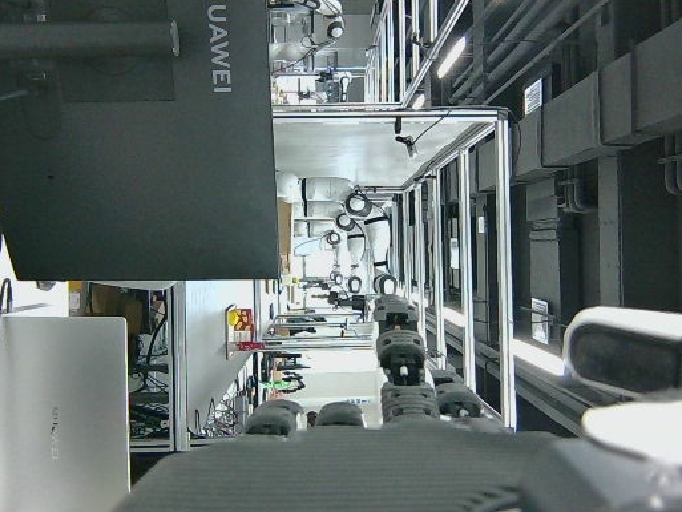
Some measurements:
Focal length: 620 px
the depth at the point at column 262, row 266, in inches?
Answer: 27.4 in
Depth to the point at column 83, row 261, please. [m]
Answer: 0.706 m
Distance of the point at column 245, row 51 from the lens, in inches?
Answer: 24.5 in
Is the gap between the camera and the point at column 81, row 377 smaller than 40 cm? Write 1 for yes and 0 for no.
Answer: 0
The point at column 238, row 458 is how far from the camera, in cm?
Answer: 9.4 cm
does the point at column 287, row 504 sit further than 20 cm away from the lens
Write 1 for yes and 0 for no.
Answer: 0
